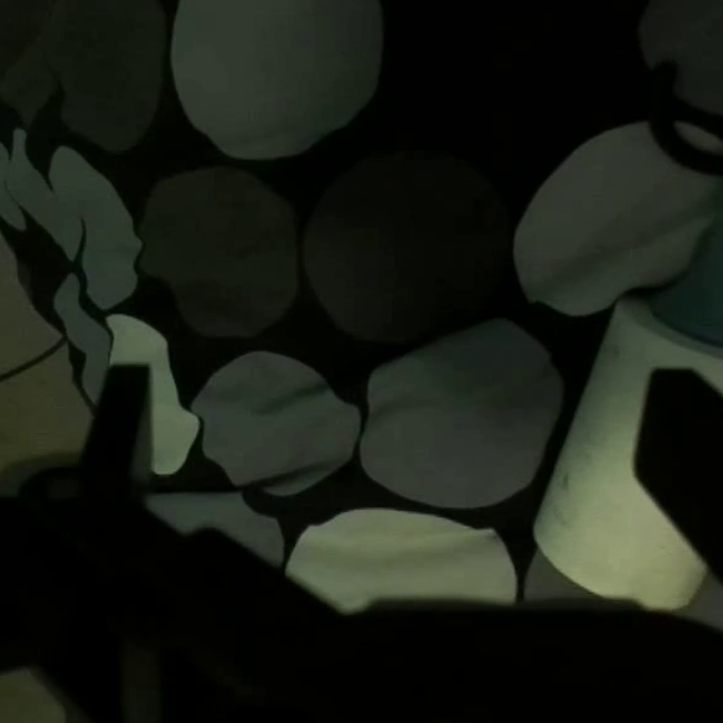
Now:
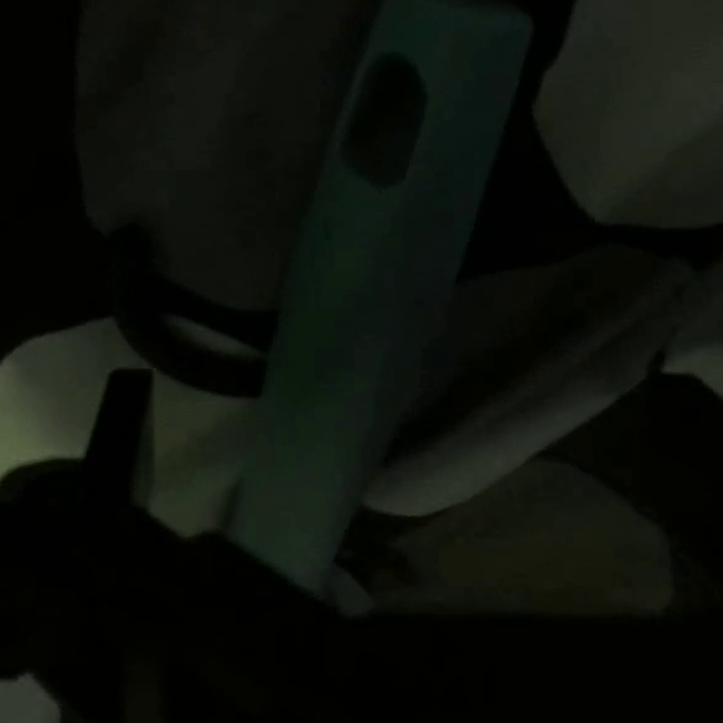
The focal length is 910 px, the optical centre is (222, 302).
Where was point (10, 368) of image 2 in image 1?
[577, 156]
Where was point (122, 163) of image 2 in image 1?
[666, 27]
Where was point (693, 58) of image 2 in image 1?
out of view
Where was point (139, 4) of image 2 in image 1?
out of view
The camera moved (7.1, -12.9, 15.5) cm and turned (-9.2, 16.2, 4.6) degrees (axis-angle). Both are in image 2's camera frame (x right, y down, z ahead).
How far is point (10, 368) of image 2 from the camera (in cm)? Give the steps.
In image 1: (577, 156)
Lens distortion: small
Corrected for the turn = (577, 156) rotated by (9.2, -16.2, -4.6) degrees = (293, -3)
Shift in y = -3 − 368 = -371 px
Pixels from centre = -3 − 302 = -305 px
Depth = (focal length × move down − pixels from centre × move ahead) ÷ shift = (910 × (-12.9) − (-305) × 15.5) ÷ (-371) = (-11739 − (-4727.5)) ÷ (-371) = -7011.5 ÷ (-371) = 18.9 cm
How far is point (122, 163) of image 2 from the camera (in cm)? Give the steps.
In image 1: (666, 27)
Lens distortion: small
Corrected for the turn = (666, 27) rotated by (9.2, -16.2, -4.6) degrees = (369, -134)
Shift in y = -134 − 163 = -297 px
Pixels from centre = -134 − 302 = -436 px
Depth = (focal length × move down − pixels from centre × move ahead) ÷ shift = (910 × (-12.9) − (-436) × 15.5) ÷ (-297) = (-11739 − (-6758)) ÷ (-297) = -4981 ÷ (-297) = 16.8 cm
